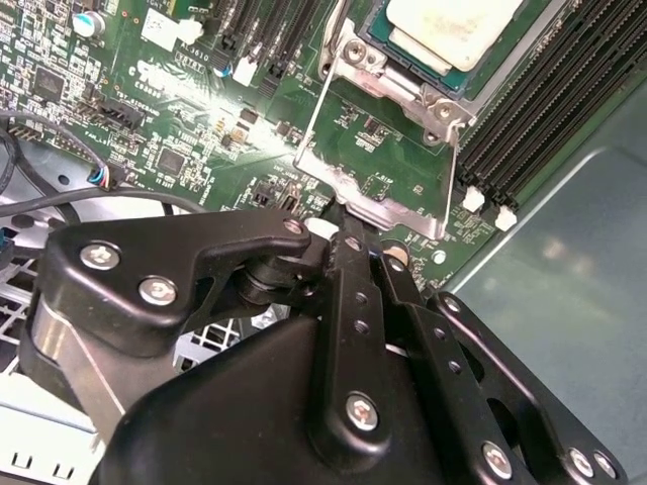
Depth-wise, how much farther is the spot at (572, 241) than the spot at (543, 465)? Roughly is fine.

9 centimetres

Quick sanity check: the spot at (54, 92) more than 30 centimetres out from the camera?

No

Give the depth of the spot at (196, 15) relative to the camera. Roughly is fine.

14 centimetres

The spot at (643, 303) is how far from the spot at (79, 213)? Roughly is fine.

27 centimetres

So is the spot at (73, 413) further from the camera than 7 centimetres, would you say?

Yes

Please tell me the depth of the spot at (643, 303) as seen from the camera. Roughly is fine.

15 centimetres

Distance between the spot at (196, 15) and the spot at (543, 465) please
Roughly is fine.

17 centimetres

